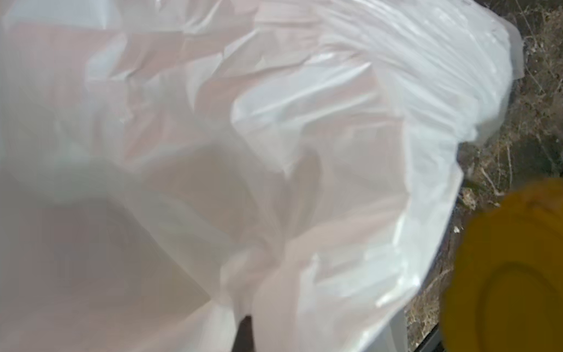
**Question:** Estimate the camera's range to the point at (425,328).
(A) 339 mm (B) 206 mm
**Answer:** A

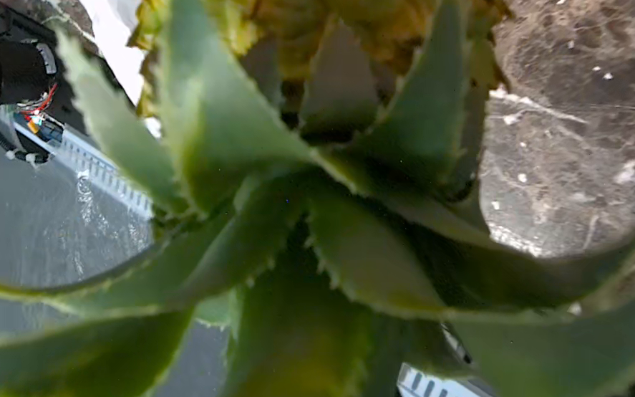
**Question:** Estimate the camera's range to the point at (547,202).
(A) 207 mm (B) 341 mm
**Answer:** B

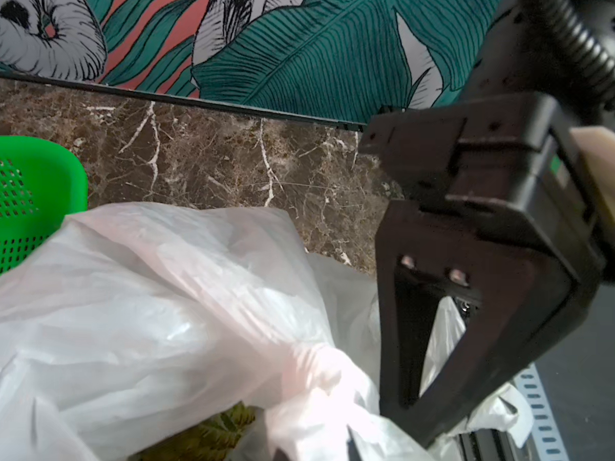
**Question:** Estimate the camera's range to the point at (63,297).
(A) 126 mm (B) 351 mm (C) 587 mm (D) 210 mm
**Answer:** A

